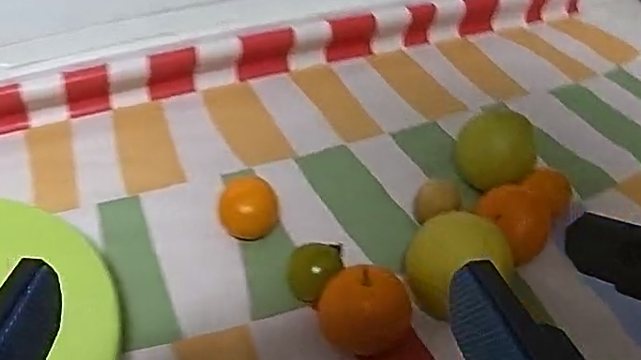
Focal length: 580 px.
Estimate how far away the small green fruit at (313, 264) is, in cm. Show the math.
True span ≈ 3.0 cm
Edge pixels: (292, 294), (329, 243)
Span in pixels = √((329 − 292)² + (294 − 243)²) = 63 px
Distance from the camera = focal length × true span / span in pixels = 580 × 3.0 / 63 = 27.6 cm
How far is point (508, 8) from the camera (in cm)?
51.4
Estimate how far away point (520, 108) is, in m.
0.403
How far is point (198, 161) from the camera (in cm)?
37.1
